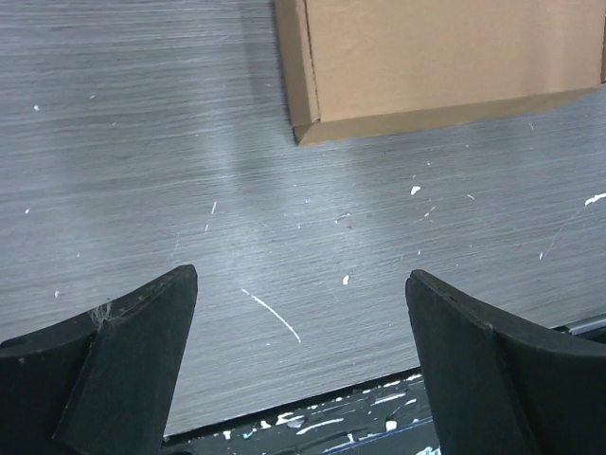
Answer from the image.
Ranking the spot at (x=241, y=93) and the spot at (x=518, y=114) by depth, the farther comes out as the spot at (x=518, y=114).
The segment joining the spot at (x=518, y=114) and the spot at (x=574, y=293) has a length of 9.2 inches.
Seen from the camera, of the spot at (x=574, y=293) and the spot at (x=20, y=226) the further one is the spot at (x=574, y=293).
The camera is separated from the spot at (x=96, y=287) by 11.3 inches.
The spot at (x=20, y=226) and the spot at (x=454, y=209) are 14.5 inches apart.
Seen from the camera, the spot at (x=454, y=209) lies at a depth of 14.4 inches.
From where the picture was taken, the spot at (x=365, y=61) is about 9.7 inches away.
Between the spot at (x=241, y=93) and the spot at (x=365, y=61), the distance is 3.9 inches.
